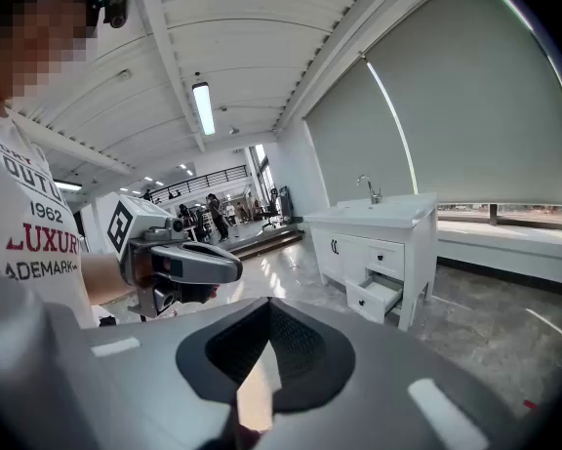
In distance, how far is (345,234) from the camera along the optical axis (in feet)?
3.530

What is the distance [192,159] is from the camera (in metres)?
3.211

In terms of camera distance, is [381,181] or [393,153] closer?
[393,153]

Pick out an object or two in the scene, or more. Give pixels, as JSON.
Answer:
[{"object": "drawer", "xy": [381, 295]}]

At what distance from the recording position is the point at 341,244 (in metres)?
1.151

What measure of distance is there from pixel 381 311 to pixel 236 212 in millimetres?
4421

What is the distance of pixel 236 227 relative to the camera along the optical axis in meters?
4.559

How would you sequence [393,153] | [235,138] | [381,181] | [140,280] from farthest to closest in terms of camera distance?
[235,138] → [381,181] → [393,153] → [140,280]

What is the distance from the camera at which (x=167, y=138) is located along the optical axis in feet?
7.497

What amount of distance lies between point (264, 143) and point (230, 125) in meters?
1.172

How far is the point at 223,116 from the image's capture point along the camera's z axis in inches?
98.22

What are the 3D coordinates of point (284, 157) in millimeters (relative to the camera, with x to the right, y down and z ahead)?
(108, -1929, 4012)

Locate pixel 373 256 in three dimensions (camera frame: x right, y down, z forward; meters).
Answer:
(0.607, 0.203, 0.876)

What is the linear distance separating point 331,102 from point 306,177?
170.0 cm

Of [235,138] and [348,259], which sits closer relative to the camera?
[348,259]

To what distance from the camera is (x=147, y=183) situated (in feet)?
11.453

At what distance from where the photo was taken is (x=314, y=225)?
1.464 metres

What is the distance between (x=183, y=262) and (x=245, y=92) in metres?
3.054
